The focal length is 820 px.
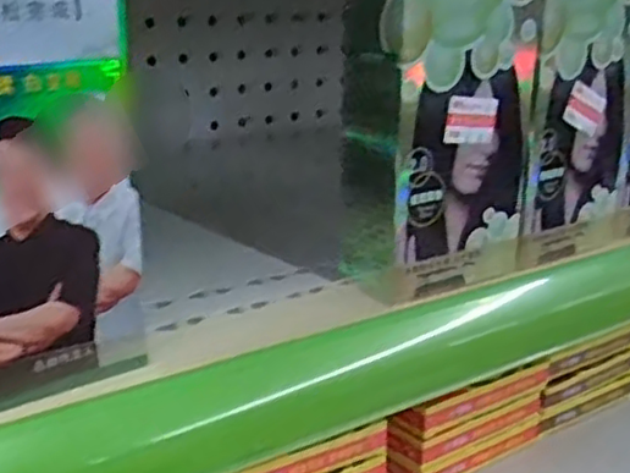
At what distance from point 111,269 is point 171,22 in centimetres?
40.8

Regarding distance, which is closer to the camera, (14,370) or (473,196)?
(14,370)

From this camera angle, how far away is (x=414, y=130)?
268 mm

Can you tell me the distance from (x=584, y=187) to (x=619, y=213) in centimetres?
3.0

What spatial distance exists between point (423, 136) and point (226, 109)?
38.3 cm

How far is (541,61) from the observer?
29.8 cm

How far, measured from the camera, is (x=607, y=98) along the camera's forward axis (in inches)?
12.98

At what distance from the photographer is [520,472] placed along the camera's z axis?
0.664 meters

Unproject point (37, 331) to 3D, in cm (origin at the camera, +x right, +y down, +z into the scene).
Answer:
(-7.3, 2.5, 21.1)

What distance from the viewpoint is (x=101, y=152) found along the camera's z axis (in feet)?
0.694

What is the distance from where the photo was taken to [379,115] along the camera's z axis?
0.884ft

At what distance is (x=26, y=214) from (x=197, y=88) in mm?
429

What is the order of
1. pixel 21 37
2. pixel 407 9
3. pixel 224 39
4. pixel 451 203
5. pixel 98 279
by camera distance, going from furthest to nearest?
1. pixel 224 39
2. pixel 451 203
3. pixel 407 9
4. pixel 98 279
5. pixel 21 37

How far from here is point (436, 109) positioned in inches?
10.74

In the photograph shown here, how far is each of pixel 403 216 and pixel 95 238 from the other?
0.107 m

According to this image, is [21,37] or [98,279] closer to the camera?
[21,37]

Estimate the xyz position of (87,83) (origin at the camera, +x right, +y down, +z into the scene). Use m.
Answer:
(-0.056, -0.037, 0.204)

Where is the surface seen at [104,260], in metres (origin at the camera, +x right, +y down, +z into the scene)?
(-0.057, 0.007, 0.219)

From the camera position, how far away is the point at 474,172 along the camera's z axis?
11.45 inches

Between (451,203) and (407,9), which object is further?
(451,203)

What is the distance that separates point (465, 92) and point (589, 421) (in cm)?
51.4

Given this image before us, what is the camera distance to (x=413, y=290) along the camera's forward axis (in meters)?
0.286

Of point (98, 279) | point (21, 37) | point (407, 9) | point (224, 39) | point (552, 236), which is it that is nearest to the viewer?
point (21, 37)
